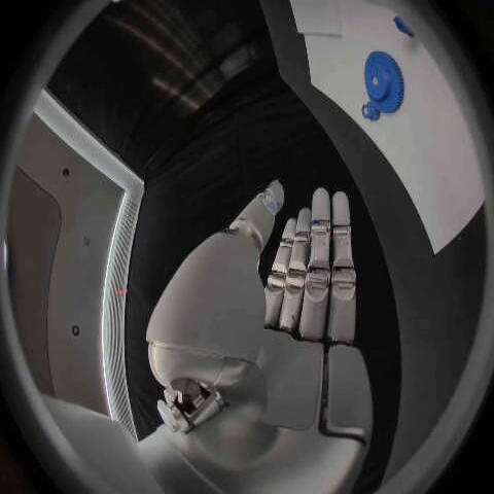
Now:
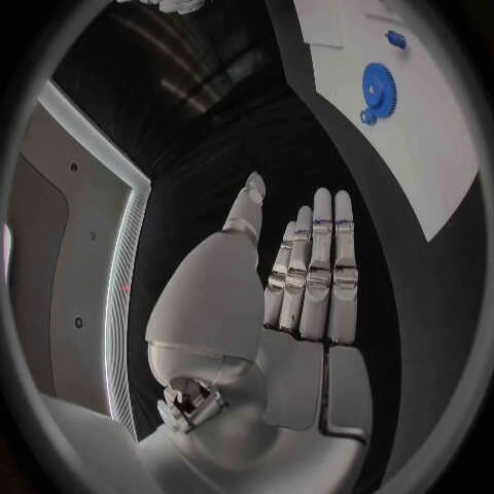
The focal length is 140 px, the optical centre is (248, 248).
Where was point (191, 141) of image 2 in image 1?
[184, 140]
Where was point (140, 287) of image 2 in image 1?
[135, 291]
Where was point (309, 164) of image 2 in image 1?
[304, 161]
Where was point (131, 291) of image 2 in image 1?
[127, 295]
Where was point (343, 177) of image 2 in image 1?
[341, 177]
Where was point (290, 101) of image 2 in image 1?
[285, 97]
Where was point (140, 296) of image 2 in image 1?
[136, 300]
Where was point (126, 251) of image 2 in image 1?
[120, 254]
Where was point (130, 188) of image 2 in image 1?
[122, 190]
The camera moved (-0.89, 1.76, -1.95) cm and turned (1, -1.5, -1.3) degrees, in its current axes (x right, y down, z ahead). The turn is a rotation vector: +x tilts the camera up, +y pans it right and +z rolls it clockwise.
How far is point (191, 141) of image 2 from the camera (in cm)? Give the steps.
In image 1: (184, 140)
Lens distortion: too large to triangulate
Depth ≈ 131.5 cm
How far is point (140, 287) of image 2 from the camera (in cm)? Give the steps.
In image 1: (135, 291)
Lens distortion: too large to triangulate
Depth ≈ 107.8 cm
